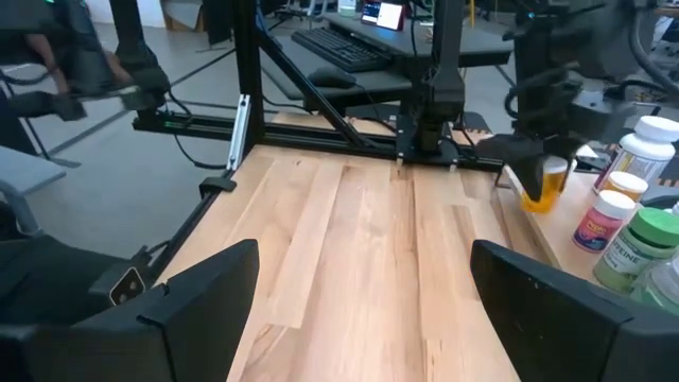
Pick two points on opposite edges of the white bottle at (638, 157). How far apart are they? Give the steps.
True span ≈ 6.7 cm
Edges: (619, 146), (661, 171)
Span in the image = √((661 - 619)² + (171 - 146)²) = 49 px
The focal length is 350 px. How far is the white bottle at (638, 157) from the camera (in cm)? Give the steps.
Distance = focal length · true span / span in the image = 350 · 6.7 / 49 = 47.9 cm
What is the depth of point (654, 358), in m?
0.053
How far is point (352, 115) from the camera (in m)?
0.904
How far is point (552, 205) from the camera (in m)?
0.500
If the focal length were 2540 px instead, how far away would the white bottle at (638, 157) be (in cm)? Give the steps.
Distance = focal length · true span / span in the image = 2540 · 6.7 / 49 = 347.3 cm
